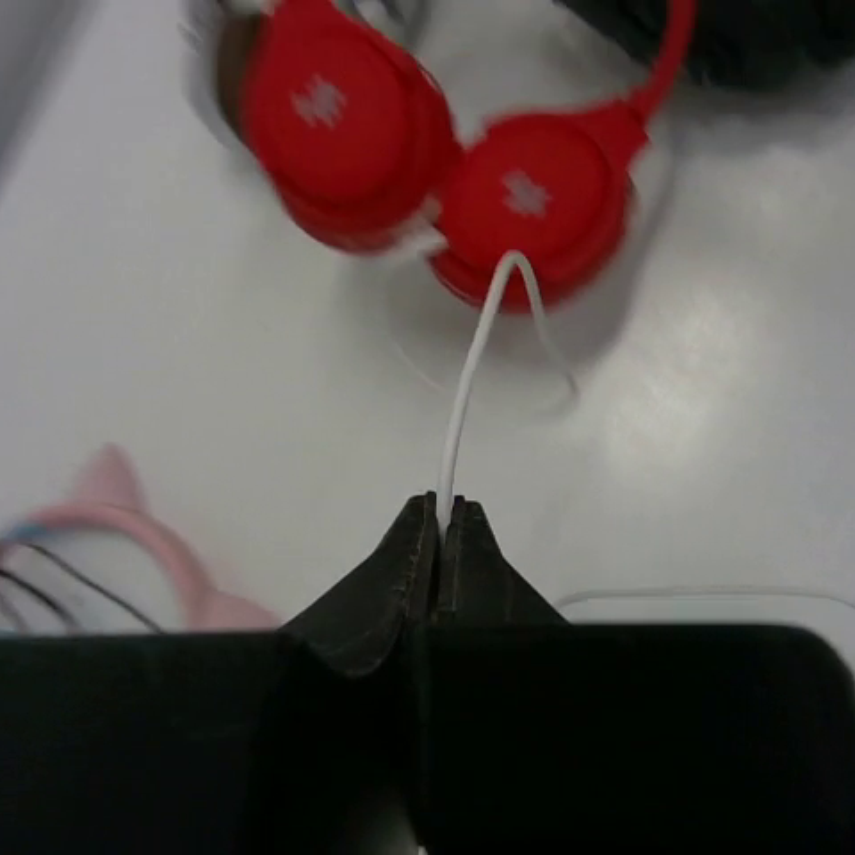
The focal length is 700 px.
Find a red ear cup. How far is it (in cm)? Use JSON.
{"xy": [350, 125], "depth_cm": 25.3}
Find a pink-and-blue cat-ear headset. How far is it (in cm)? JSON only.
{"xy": [107, 503], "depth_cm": 42.3}
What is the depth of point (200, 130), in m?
0.46
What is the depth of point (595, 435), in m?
0.37
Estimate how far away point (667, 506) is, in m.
0.35
